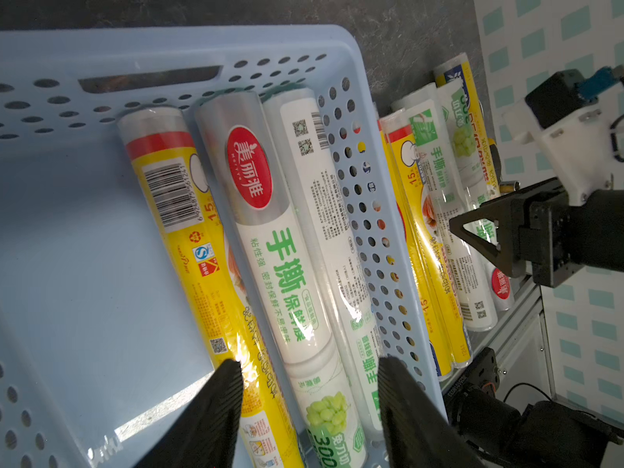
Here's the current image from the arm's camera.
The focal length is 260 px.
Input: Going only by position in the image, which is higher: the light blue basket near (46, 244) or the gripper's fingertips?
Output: the light blue basket near (46, 244)
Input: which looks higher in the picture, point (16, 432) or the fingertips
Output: the fingertips
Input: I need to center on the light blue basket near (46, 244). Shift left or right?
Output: left
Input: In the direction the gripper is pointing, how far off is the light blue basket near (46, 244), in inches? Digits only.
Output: 3.0
